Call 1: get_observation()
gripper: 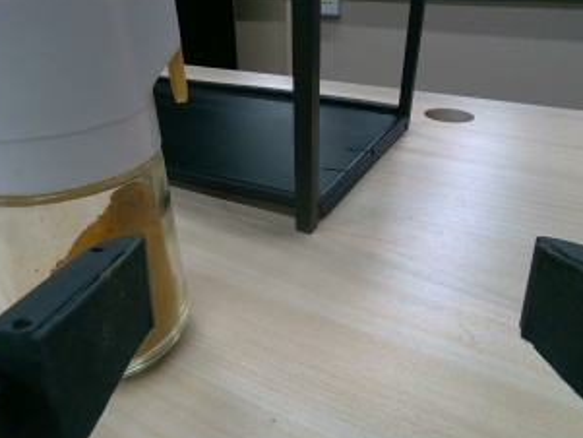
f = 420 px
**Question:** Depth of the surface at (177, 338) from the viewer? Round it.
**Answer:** ~21 cm

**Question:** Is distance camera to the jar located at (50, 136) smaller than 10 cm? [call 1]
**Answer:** no

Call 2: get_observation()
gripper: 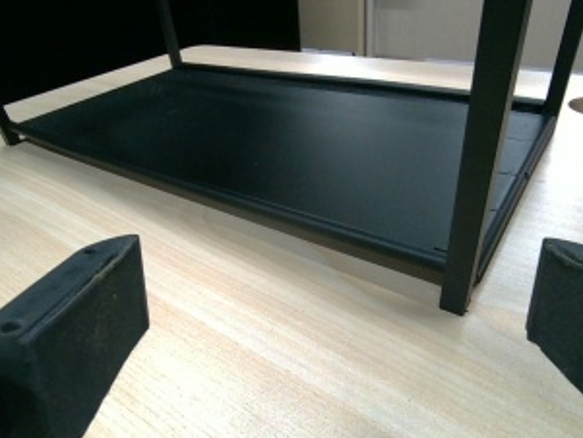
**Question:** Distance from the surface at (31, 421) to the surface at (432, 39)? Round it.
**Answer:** ~161 cm

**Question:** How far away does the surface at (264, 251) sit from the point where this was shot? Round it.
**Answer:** ~28 cm

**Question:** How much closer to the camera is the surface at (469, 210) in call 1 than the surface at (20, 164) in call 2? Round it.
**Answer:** 12 cm

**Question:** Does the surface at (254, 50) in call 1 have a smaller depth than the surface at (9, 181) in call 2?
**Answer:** no

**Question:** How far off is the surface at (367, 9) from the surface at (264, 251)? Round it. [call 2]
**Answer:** ~149 cm

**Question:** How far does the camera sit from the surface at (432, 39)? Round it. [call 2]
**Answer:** ~144 cm

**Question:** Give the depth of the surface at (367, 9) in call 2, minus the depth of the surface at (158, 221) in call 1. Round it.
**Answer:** 134 cm

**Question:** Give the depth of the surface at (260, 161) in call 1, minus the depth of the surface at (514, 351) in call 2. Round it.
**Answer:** 19 cm

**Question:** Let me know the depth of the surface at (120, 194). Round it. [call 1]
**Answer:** ~15 cm

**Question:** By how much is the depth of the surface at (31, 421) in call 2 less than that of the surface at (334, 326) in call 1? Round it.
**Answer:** 16 cm

